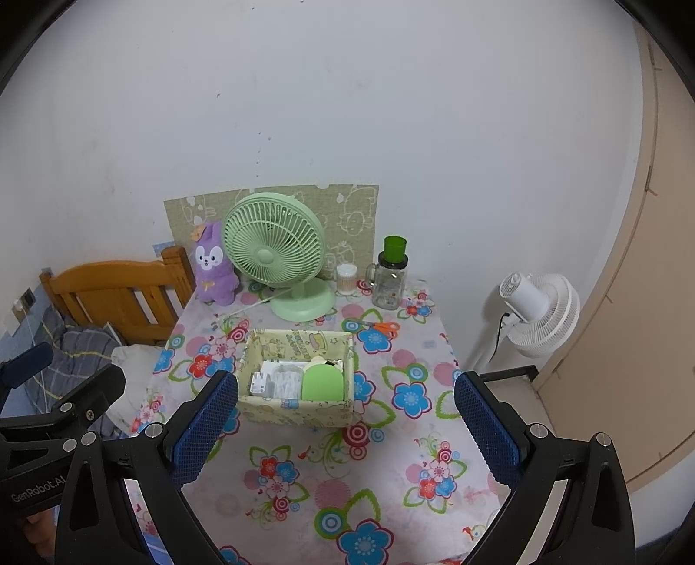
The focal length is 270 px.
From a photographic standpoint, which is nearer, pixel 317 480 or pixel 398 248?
pixel 317 480

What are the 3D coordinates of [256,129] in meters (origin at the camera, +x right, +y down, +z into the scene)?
(-0.210, -0.395, 0.514)

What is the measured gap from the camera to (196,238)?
63.7cm

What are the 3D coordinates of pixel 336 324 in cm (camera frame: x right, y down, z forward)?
(-2.2, 6.5, 65.0)

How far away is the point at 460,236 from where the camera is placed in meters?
0.727

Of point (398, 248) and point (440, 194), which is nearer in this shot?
point (398, 248)

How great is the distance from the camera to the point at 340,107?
1.629 feet

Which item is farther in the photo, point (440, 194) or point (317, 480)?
point (440, 194)

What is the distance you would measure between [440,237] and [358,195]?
272mm

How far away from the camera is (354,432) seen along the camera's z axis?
1.438 feet

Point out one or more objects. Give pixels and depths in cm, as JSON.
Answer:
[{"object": "white floor fan", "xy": [541, 308], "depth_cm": 65.8}]

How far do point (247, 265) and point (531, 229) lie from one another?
0.853 m

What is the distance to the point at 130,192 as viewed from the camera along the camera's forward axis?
554 millimetres

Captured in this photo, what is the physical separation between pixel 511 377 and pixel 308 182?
148.0 cm

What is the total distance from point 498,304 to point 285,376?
0.829 m

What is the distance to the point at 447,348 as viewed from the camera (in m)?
0.591

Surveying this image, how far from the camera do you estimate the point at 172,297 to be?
0.799 meters

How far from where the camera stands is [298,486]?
1.166 feet
